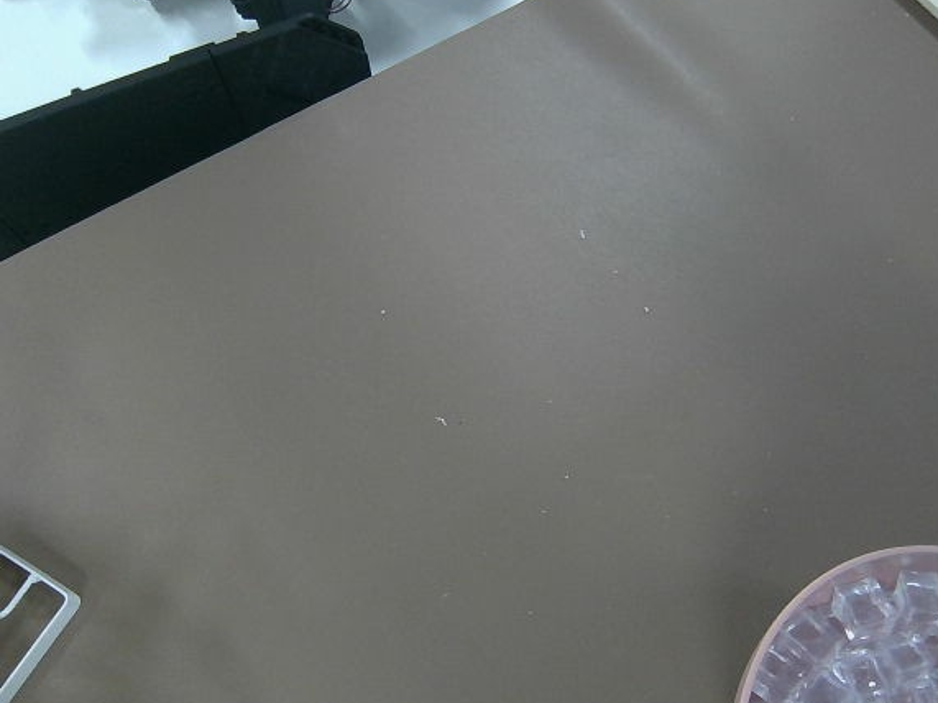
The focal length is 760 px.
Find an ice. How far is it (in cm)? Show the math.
Pixel: (863, 610)
Endpoints: (837, 617), (889, 601)
Apparent size = √((889 − 837)² + (617 − 601)²) = 54 px
Real size ≈ 2.7 cm
Distance from the camera = focal length × real size ÷ apparent size = 760 × 2.7 ÷ 54 = 38.0 cm
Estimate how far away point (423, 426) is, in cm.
47.3
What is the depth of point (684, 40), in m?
0.600
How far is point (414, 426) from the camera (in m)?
0.473
